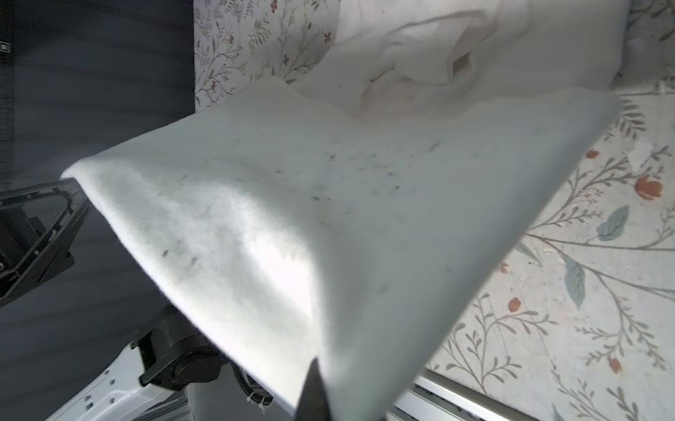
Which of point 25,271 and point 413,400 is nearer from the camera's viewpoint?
point 25,271

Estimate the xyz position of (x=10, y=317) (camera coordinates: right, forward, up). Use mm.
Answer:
(-521, 596, -157)

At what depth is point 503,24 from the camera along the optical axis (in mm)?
236

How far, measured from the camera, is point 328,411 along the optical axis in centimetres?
7.7

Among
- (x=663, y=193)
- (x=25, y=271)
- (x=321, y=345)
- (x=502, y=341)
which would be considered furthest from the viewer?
(x=502, y=341)

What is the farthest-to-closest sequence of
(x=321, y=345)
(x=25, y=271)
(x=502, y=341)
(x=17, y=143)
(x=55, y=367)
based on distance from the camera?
(x=55, y=367)
(x=17, y=143)
(x=502, y=341)
(x=25, y=271)
(x=321, y=345)

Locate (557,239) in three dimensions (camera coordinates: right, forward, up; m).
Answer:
(0.146, 0.237, -0.017)

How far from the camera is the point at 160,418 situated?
77.2 centimetres

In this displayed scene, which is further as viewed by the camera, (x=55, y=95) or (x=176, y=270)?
(x=55, y=95)

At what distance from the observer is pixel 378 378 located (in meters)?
0.084

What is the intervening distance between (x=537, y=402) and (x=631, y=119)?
0.184 meters

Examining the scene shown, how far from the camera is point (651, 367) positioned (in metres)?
0.208

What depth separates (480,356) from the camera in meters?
0.286

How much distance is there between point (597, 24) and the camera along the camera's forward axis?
0.656 ft

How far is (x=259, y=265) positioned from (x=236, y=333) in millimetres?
22

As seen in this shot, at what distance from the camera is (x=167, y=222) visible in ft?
0.522

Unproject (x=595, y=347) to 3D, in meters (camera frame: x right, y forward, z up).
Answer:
(0.160, 0.227, -0.078)

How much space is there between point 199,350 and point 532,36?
0.447m

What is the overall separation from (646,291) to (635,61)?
12.3 cm

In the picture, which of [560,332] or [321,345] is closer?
[321,345]

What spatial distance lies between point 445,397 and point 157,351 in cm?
32.4

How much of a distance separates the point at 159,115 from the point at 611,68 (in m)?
0.728

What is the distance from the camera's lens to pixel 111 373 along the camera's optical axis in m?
0.442
